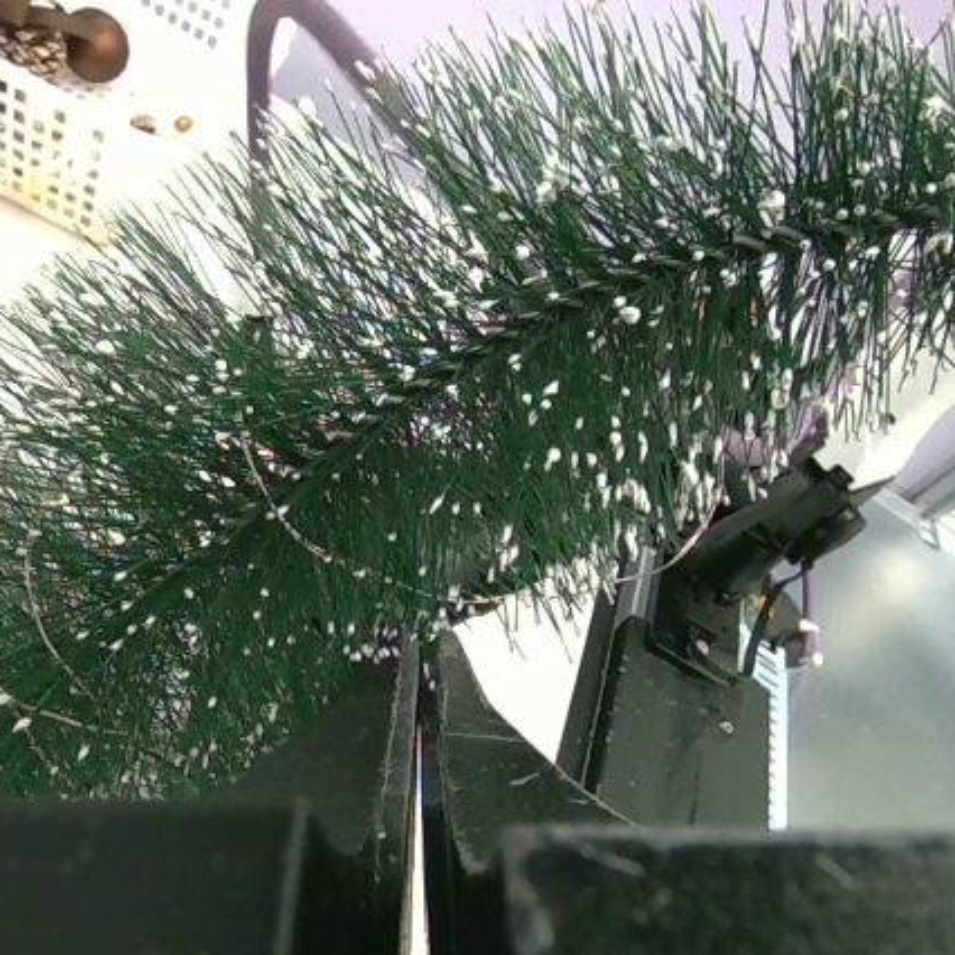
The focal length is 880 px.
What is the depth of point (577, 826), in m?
0.033
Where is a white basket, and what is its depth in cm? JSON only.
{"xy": [57, 146], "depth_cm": 47.8}
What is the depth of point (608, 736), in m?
0.504
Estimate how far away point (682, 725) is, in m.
0.534
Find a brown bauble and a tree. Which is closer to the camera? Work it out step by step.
Brown bauble: pixel (97, 54), depth ≈ 61.3 cm
Tree: pixel (171, 503), depth ≈ 12.0 cm
Compare the depths: 12.0 < 61.3
Closer to the camera: tree
